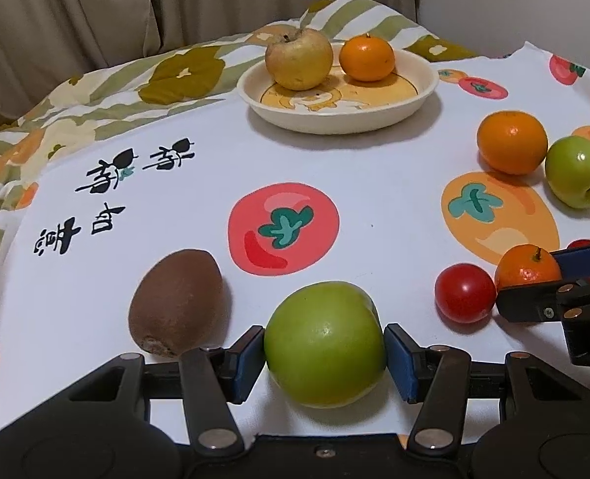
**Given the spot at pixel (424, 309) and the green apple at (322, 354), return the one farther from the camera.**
The spot at pixel (424, 309) is the farther one.

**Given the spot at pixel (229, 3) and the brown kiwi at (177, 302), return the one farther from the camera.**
The spot at pixel (229, 3) is the farther one.

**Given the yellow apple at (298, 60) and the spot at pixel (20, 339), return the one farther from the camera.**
The yellow apple at (298, 60) is the farther one.

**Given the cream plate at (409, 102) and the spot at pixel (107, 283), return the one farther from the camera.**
The cream plate at (409, 102) is the farther one.

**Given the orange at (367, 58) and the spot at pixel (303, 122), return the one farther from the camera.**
The orange at (367, 58) is the farther one.

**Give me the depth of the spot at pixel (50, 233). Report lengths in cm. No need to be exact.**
28 centimeters or so.

